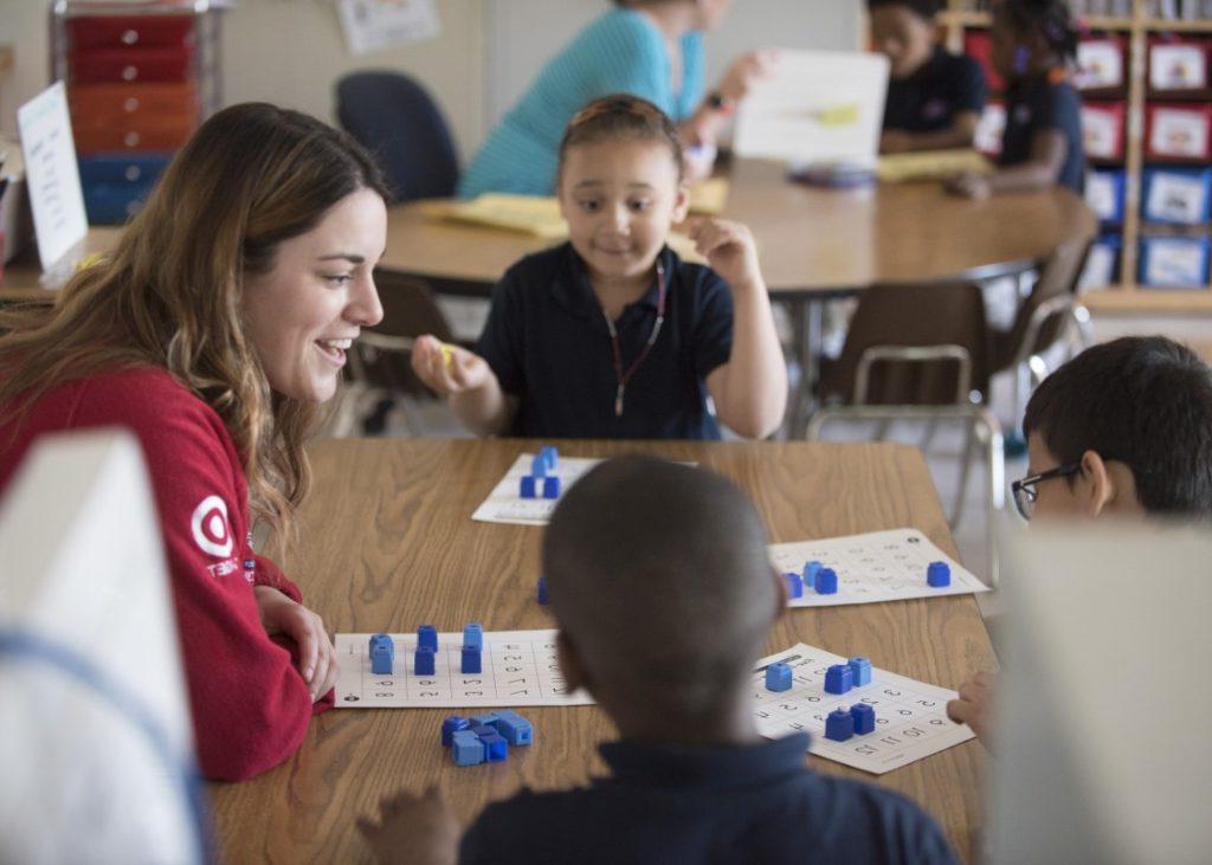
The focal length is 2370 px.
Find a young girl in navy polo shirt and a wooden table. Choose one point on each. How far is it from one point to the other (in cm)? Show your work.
Young girl in navy polo shirt: at (623, 307), depth ≈ 347.8 cm
Wooden table: at (490, 579), depth ≈ 281.9 cm
Offset in the image plane ≈ 39.5 cm
Depth offset = 347.8 − 281.9 = 65.9 cm
Total distance = √(offset in the image plane² + depth offset²) = √(39.5² + 65.9²) = 76.8 cm
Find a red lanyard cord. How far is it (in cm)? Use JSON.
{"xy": [646, 347], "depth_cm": 346.6}
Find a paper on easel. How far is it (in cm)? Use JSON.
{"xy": [51, 175], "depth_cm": 355.5}
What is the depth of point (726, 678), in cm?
200.5
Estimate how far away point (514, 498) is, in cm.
308.6
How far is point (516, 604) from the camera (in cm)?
274.7
